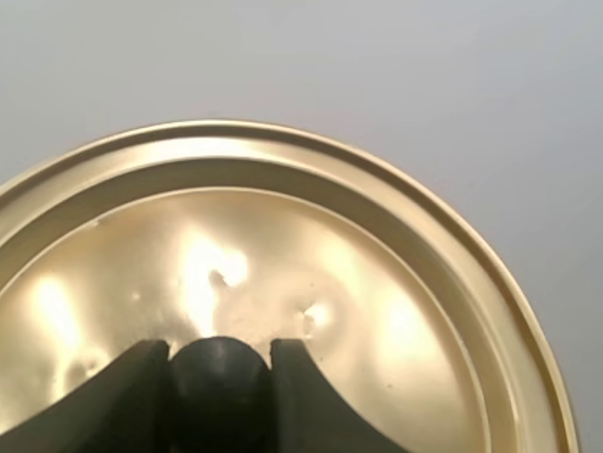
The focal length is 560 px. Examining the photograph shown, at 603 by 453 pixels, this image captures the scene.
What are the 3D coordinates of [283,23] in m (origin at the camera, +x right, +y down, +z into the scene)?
(-0.014, -0.150, 0.413)

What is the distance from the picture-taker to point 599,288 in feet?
1.320

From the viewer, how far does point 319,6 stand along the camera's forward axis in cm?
41.7

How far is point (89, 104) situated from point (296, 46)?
0.155 m

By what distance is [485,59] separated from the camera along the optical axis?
409 millimetres

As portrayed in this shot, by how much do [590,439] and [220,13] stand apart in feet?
1.343

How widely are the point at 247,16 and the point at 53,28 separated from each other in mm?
146

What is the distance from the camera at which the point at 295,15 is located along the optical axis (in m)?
0.415

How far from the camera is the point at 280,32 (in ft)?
1.350

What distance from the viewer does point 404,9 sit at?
41.7cm

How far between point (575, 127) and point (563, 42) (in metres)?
0.066

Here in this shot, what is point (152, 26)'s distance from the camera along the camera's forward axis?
16.20 inches

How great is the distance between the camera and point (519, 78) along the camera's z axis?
0.406m

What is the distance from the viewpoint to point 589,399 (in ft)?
1.329

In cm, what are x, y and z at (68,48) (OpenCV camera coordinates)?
(-17.4, -13.3, 40.6)

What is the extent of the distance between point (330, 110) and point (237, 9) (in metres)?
0.107

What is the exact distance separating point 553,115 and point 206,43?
0.838ft

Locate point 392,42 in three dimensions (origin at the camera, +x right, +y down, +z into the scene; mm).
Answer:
(66, -135, 410)
